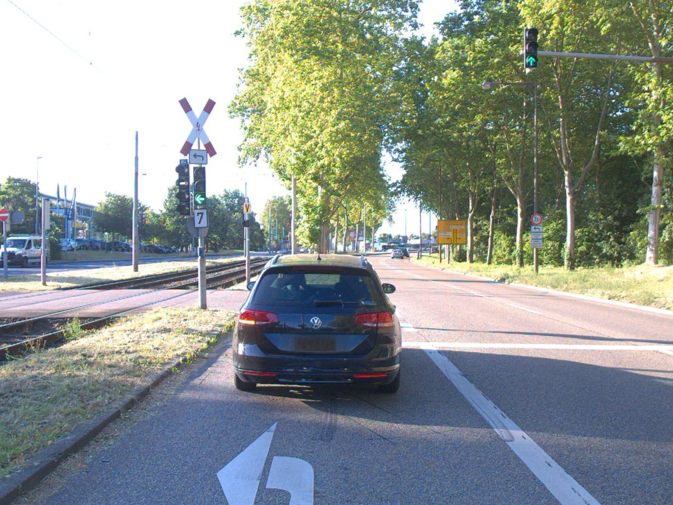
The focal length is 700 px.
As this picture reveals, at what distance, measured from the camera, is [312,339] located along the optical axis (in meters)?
6.76

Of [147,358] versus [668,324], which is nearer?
[147,358]

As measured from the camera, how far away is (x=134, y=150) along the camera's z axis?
42.4 metres

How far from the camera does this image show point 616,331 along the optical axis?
1385 cm

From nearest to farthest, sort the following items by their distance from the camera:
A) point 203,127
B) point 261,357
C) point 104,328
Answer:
point 261,357 < point 104,328 < point 203,127

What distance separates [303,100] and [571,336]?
85.9 feet

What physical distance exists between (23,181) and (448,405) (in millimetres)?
75068

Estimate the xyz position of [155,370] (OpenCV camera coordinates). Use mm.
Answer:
(-2103, 1311, 8211)

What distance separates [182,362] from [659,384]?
5.80m

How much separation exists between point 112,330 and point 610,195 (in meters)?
45.6

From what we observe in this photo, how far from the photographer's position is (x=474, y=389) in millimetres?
7886

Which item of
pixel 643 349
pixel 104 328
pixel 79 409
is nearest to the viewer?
pixel 79 409

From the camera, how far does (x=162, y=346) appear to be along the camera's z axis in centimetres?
989

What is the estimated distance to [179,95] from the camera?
1522 cm

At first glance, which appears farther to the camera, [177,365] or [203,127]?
[203,127]

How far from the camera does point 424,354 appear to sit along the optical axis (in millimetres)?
10414

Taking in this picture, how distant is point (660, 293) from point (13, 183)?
67.4m

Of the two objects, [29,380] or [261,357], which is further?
[29,380]

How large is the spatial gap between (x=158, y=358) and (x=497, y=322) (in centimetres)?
871

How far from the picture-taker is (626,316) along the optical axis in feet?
57.4

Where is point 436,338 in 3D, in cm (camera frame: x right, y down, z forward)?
(175, 143, 1223)

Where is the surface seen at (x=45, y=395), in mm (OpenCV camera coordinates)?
(-2800, 1308, 6806)

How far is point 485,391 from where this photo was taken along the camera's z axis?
7759 mm
